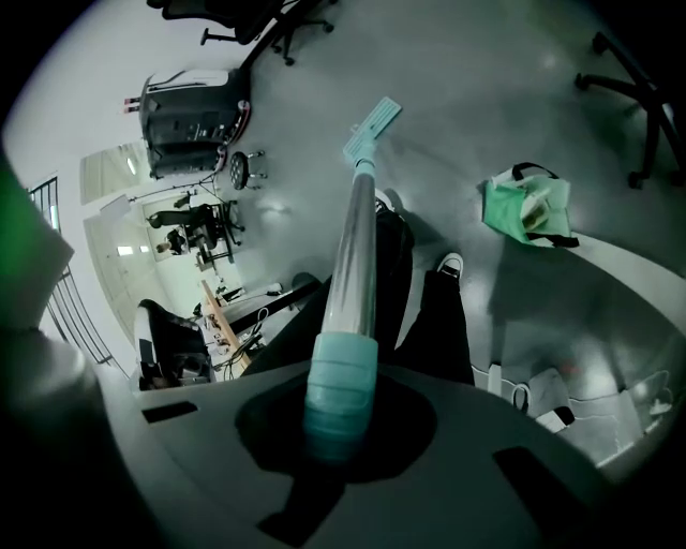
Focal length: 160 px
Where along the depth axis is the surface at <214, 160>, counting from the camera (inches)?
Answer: 64 inches
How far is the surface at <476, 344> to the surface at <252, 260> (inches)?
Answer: 100 inches
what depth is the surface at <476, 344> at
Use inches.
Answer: 27 inches
